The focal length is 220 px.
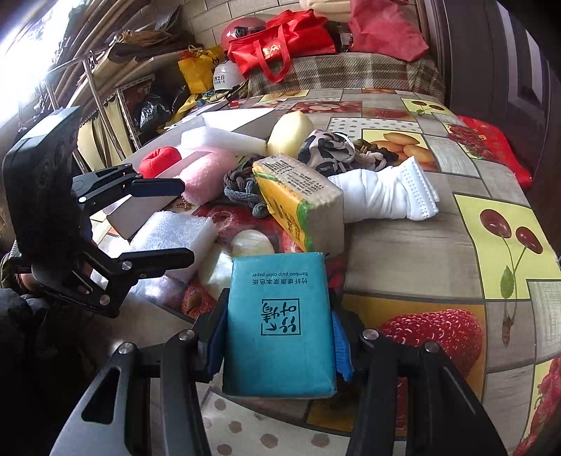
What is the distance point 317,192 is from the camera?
0.374 ft

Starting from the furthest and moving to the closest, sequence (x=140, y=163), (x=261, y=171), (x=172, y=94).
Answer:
(x=172, y=94)
(x=140, y=163)
(x=261, y=171)

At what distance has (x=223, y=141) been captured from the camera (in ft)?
0.660

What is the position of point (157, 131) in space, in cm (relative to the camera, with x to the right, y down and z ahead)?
(-77.1, -67.6, 110.3)

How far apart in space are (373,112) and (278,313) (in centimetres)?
41.5

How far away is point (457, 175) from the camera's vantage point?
17.7cm

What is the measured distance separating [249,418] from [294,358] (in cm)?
5.1

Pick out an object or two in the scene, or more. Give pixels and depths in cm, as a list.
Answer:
- foam block (175, 231): 16.3 cm
- teal tissue pack (281, 316): 9.3 cm

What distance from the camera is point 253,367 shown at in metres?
0.080

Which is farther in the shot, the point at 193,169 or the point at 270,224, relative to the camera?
the point at 193,169

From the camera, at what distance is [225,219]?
0.201m

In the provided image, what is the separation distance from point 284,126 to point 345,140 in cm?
6.0

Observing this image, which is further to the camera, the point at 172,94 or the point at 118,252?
the point at 172,94

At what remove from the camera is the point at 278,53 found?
561 mm

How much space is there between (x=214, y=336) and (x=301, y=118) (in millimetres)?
200

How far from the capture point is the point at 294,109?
0.428 meters

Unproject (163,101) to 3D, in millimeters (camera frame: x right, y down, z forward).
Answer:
(-635, -752, 900)

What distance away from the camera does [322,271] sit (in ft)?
0.354
